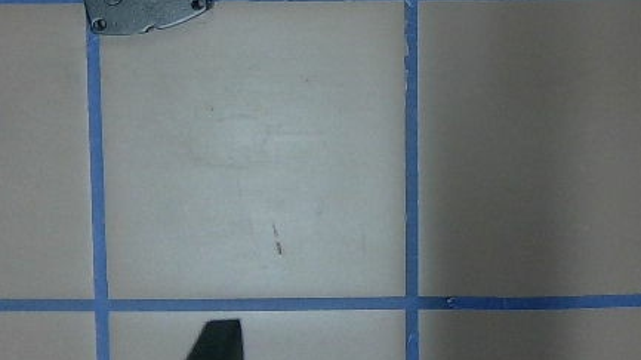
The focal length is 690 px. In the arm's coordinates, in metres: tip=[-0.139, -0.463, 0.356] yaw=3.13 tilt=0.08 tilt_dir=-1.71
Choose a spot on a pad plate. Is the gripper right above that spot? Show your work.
Pad plate: at (147, 0)
Where the gripper would land: (410, 144)
Error right in the picture: about -0.192 m
Error up in the picture: about 0.113 m
Picture right, in the arm's axes = (cos(yaw), sin(yaw)) = (cos(3.13), sin(3.13)) = (-1.000, 0.012)
Picture up, in the arm's axes = (-sin(yaw), cos(yaw)) = (-0.012, -1.000)
Move = error right * picture right + error up * picture up = -0.192 * (-1.000, 0.012) + 0.113 * (-0.012, -1.000) = (0.191, -0.115) m
Goal = tip + move = (-0.139, -0.463) + (0.191, -0.115) = (0.052, -0.578) m
Distance to move = sqrt(0.191^2 + (-0.115)^2) = 0.223 m
Lined up (within 0.02 m)? 0.223 >= 0.02, so no
